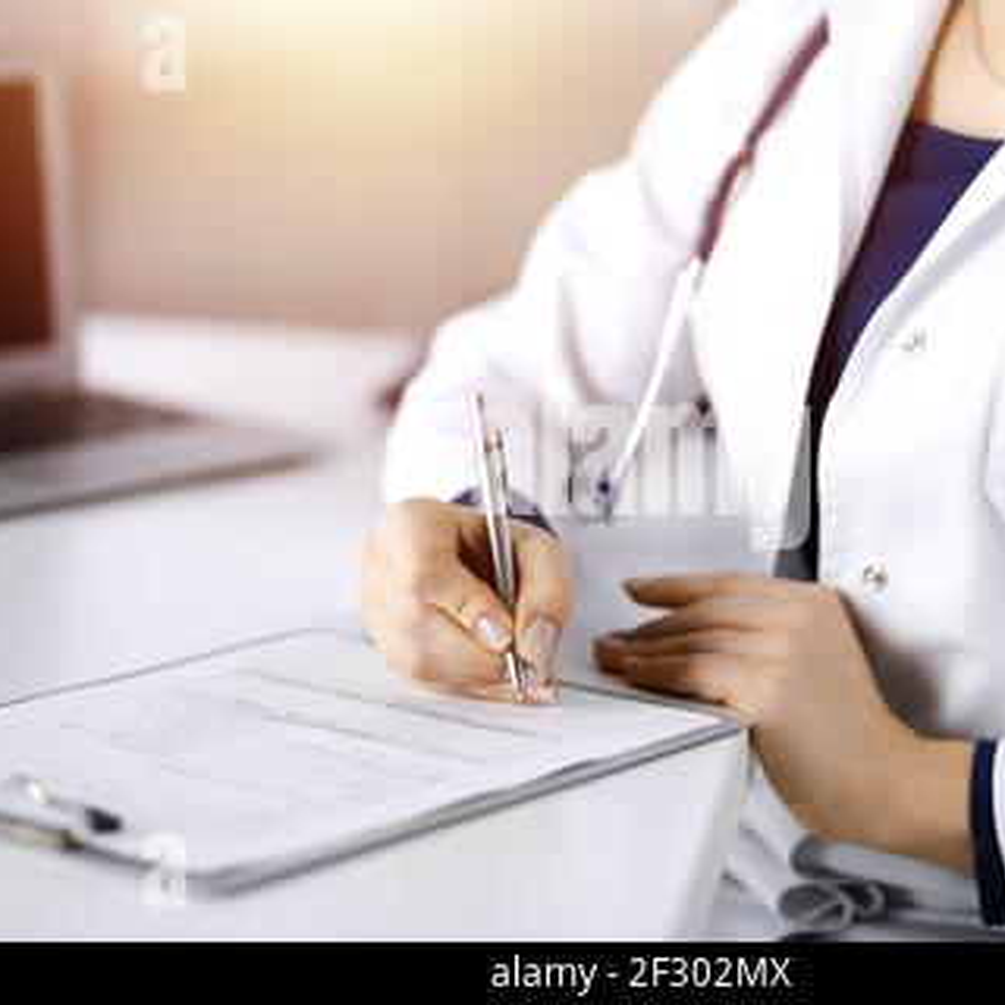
(1) How far into the scene is the pen at [500, 532], counting from the camera, in m?
Solution: About 1.32 metres.
(2) Report the depth value at pixel [664, 482]. I need it in m.
Solution: It's roughly 1.60 metres from the lens.
(3) Can you tell me whether pixel [391, 840] or pixel [80, 541] is closer to the camera?
Solution: Pixel [391, 840] is nearer.
(4) how far away is pixel [538, 714] from the camera in this shot
I need it in m.
Solution: That's 1.26 metres.
(5) How far off is pixel [391, 840] from the pen at [500, 532], in m?
Solution: approx 0.23 metres
